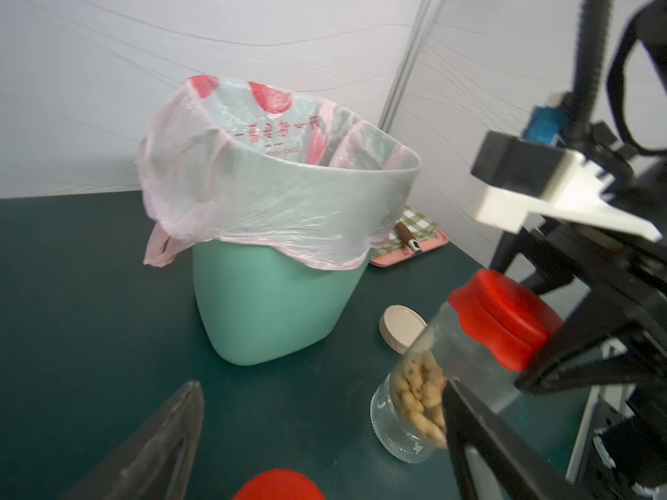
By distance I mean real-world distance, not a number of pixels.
[INFO] point (193,316) distance from point (541,110): 0.397 m
[INFO] larger camera distance point (279,383) or point (541,110): point (279,383)
[INFO] deeper object, point (193,316) vs point (77,132): point (77,132)
[INFO] distance from point (279,383) to point (251,86): 0.333 m
[INFO] distance point (512,93) to point (524,58): 0.068 m
[INFO] depth order point (251,86) vs point (524,58) - farther: point (524,58)
[INFO] point (512,93) range from camera: 0.673 m
